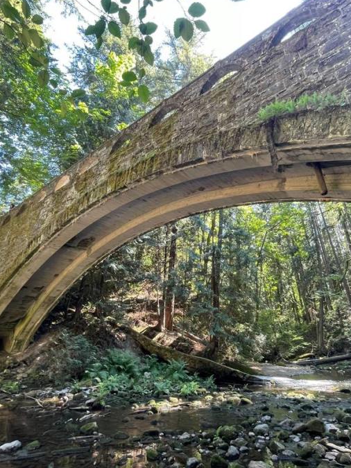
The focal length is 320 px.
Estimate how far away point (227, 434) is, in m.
3.533
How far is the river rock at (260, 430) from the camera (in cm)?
369.3
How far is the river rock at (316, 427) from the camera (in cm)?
364.3
